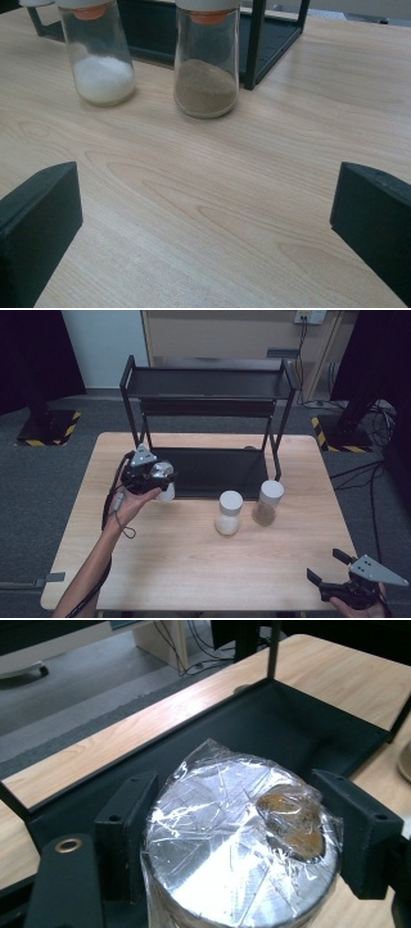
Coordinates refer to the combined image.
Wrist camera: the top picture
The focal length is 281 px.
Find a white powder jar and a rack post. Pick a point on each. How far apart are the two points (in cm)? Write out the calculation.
White powder jar: pixel (100, 54), depth ≈ 26.1 cm
Rack post: pixel (255, 42), depth ≈ 26.3 cm
Difference in the image plane ≈ 14.6 cm
Depth difference = 26.3 - 26.1 = 0.2 cm
Straight-line distance = sqrt(difference in the image plane^2 + depth difference^2) = sqrt(14.6^2 + 0.2^2) = 14.6 cm
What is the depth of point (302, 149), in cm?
23.7
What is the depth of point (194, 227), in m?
0.186
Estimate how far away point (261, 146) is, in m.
0.242
